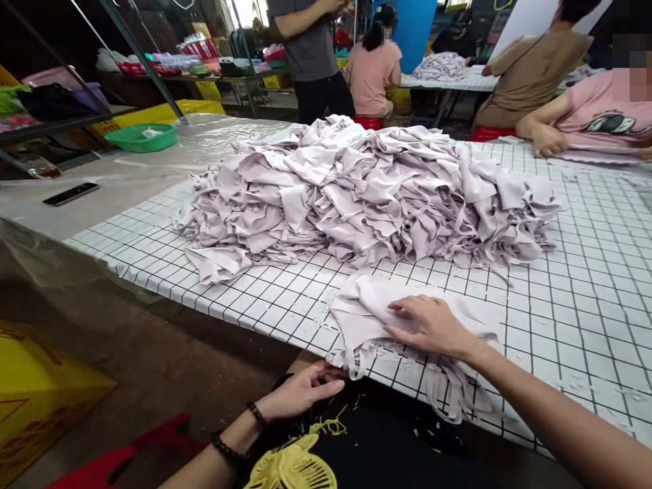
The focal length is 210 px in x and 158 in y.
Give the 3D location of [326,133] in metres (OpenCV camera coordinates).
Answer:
(0.002, -0.386, 0.562)

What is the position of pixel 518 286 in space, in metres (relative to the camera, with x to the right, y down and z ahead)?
(0.410, 0.119, 0.438)

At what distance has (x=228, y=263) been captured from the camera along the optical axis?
493 mm

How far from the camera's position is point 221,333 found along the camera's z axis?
111.2cm

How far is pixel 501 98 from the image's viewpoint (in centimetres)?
140.7

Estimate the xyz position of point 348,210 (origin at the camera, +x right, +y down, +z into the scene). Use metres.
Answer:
(0.048, -0.096, 0.450)

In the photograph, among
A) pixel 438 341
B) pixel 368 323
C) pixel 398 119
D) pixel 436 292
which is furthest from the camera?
pixel 398 119

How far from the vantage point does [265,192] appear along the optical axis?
484 millimetres

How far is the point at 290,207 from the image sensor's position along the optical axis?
0.46 meters

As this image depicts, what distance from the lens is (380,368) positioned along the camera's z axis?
1.135 feet

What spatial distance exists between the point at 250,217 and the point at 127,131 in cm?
113.7

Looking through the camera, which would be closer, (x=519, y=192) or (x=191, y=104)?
(x=519, y=192)

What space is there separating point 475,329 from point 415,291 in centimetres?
12.9

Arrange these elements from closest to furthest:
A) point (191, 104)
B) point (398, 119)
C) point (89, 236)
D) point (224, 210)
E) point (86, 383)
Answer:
point (224, 210) < point (89, 236) < point (86, 383) < point (191, 104) < point (398, 119)

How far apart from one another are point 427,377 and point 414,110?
348.6cm

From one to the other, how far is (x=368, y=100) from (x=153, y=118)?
5.638 feet

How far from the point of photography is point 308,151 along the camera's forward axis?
49.5cm

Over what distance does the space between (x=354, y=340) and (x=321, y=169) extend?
0.46 metres

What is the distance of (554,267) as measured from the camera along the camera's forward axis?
0.47 metres

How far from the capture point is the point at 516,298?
0.42 metres

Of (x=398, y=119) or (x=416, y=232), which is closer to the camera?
(x=416, y=232)

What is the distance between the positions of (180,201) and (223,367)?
0.98 m

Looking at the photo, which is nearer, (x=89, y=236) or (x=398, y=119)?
(x=89, y=236)
